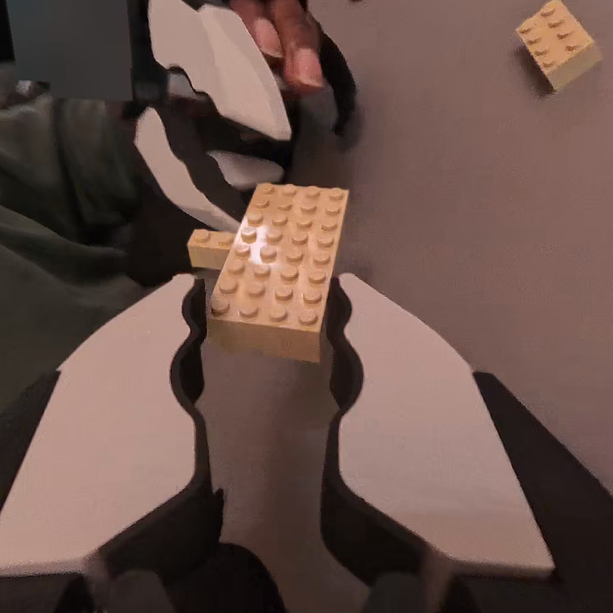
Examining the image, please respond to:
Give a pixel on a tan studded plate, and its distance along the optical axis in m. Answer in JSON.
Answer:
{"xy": [284, 265], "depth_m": 0.147}

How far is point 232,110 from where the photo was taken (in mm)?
169

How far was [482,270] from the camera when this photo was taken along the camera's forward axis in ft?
0.601

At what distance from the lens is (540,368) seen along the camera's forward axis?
0.513 ft

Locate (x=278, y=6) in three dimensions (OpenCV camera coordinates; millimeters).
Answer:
(-14, -130, 219)

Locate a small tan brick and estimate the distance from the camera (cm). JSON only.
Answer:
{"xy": [209, 247], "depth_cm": 15.7}

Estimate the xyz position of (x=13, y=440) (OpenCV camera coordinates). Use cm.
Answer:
(-4.7, 2.1, 7.5)

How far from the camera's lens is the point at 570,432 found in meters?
0.144

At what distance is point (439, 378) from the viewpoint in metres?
0.094

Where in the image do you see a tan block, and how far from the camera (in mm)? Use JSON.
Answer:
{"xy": [559, 44], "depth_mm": 187}

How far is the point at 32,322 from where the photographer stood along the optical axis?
0.308 meters

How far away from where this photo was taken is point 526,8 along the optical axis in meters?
0.218

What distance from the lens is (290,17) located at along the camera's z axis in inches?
8.50

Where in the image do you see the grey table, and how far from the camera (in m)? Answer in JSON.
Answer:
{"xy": [575, 233], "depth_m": 0.166}
